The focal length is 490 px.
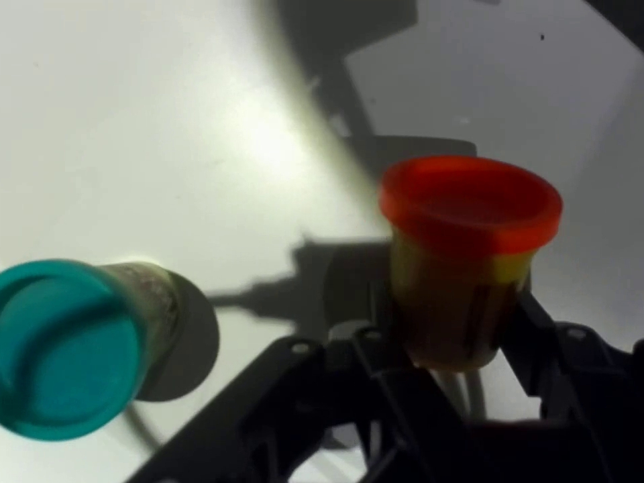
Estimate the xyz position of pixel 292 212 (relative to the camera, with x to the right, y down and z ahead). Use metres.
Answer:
(-0.011, -0.011, 0.184)

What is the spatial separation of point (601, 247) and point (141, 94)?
17.8 centimetres

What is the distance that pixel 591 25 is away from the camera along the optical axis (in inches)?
6.62

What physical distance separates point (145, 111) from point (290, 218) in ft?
0.218

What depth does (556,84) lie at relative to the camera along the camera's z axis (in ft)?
0.562

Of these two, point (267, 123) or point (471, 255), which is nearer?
point (471, 255)

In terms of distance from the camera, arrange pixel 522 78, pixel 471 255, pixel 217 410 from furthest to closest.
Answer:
pixel 522 78 → pixel 471 255 → pixel 217 410

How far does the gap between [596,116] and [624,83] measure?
0.015m

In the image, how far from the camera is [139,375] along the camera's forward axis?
0.144 meters

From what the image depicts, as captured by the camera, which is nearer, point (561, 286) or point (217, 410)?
point (217, 410)

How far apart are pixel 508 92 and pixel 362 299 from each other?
3.63 inches

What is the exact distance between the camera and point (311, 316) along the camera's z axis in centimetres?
18.7

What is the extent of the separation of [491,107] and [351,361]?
0.357 ft

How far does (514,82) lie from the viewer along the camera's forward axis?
0.173 metres

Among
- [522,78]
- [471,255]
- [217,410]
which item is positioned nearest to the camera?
[217,410]

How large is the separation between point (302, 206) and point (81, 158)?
0.276 ft

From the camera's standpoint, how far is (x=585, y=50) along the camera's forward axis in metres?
0.169

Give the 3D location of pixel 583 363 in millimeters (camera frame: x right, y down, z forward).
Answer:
(58, 27, 106)

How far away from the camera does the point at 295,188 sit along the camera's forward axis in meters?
0.184

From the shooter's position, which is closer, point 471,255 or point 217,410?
point 217,410

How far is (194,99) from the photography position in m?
0.185

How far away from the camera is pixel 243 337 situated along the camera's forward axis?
0.190 meters

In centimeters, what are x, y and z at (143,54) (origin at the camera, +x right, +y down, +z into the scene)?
(-6.5, -6.9, 18.6)
